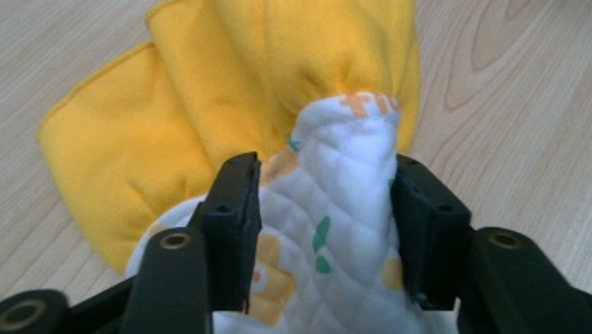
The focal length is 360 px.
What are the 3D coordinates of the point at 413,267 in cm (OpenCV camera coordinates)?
(2.6, 2.2, 8.0)

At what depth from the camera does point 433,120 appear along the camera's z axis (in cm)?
17.6

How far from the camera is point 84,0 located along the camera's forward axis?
0.636 ft

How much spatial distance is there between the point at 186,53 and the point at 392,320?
0.113 metres

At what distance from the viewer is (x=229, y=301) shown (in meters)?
0.077

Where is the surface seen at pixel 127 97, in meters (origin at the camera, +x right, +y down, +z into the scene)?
(-0.070, -0.029, 0.145)

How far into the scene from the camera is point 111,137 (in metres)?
0.142

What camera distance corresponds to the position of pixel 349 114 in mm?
83

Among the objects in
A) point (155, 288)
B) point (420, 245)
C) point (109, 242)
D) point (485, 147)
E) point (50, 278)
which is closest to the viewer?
point (155, 288)

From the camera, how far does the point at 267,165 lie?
0.367ft

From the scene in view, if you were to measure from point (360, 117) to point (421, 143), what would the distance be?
0.100 m

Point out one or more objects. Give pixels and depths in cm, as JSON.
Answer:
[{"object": "yellow cloth", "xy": [296, 69], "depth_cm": 8.6}]

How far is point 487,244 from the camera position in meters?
0.070

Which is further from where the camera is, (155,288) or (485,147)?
(485,147)

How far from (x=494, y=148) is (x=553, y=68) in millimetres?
58

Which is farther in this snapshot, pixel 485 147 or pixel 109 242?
pixel 485 147

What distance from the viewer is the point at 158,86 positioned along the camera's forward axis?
5.76 inches

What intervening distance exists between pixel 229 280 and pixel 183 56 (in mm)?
92
